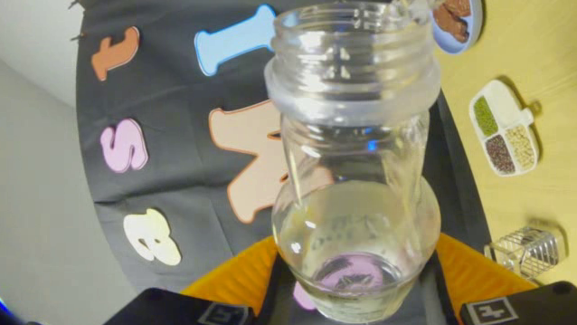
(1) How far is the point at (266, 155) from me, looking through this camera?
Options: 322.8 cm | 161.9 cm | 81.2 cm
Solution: 81.2 cm
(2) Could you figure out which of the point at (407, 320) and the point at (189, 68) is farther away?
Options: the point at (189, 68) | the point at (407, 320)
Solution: the point at (189, 68)
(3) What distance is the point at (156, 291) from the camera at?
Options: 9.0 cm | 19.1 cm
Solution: 9.0 cm
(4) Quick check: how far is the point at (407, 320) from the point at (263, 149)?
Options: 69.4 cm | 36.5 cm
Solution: 69.4 cm
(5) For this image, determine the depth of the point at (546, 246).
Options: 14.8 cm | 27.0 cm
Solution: 27.0 cm
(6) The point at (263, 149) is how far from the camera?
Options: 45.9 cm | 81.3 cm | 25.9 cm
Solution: 81.3 cm
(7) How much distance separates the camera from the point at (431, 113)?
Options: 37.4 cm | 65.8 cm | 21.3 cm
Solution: 65.8 cm
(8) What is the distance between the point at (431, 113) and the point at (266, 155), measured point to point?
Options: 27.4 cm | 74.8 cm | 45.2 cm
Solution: 45.2 cm
